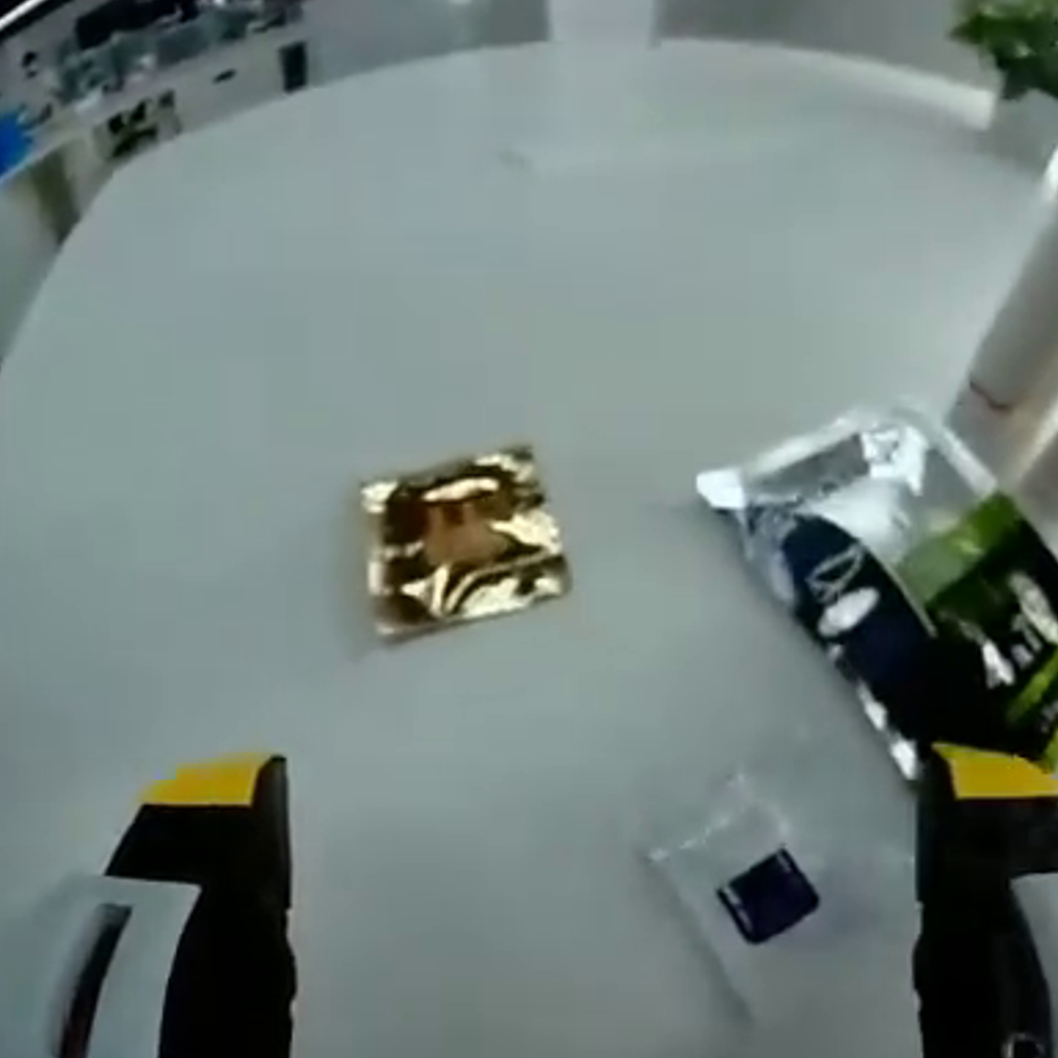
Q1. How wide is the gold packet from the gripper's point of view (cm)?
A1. 6.3

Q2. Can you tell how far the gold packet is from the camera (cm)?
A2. 19.0

